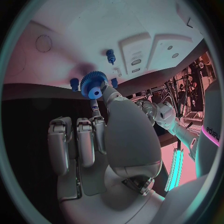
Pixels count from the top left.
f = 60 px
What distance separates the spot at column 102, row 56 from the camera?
Approximately 9.8 cm

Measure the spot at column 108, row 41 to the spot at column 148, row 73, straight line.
Approximately 21.2 cm

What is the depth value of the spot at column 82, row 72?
Approximately 11.9 cm

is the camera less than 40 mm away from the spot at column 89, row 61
No

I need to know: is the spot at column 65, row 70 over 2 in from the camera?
Yes

